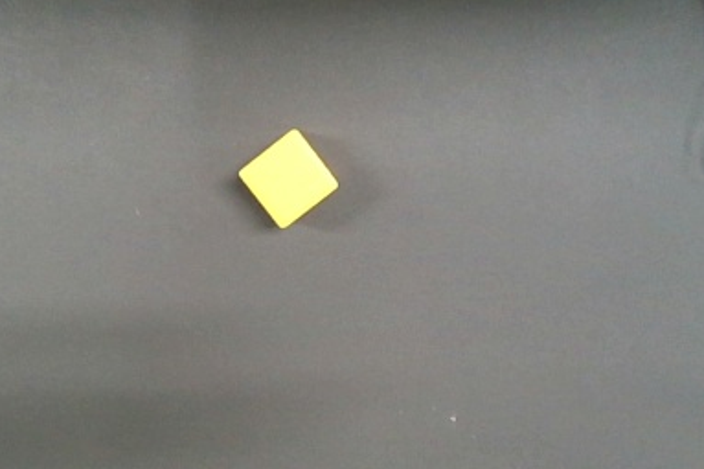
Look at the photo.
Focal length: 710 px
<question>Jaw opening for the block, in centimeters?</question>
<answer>5.4 centimeters.</answer>
